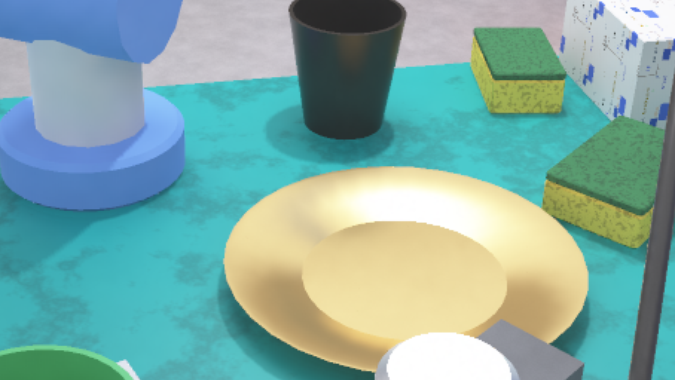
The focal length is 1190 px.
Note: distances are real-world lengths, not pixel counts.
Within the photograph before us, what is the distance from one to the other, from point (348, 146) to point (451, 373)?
1.405 ft

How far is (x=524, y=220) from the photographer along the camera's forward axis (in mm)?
746

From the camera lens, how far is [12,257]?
717mm

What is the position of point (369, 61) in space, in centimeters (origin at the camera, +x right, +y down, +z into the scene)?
(2.2, -8.8, 81.7)

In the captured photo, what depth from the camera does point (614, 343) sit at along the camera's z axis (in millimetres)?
665

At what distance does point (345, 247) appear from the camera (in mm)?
731

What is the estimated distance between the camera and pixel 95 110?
75.2cm

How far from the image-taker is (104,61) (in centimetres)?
73.7

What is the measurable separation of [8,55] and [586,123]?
1732 mm

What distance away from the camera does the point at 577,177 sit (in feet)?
2.491

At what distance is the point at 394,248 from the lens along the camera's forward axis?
0.732 metres

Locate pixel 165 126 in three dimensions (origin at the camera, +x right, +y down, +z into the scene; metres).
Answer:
(-0.113, -0.042, 0.790)

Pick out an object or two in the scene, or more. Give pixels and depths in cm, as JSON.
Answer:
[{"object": "cup", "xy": [344, 61], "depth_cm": 81.3}, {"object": "sponge", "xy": [619, 180], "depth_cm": 75.8}]
